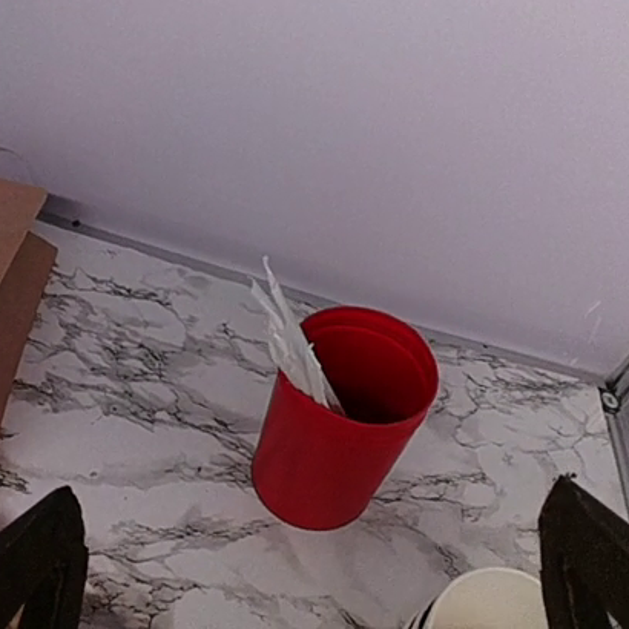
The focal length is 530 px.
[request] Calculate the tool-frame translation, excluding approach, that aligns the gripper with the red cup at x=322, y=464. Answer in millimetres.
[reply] Right: 9mm and down: 175mm.
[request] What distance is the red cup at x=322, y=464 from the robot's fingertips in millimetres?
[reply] 246mm.
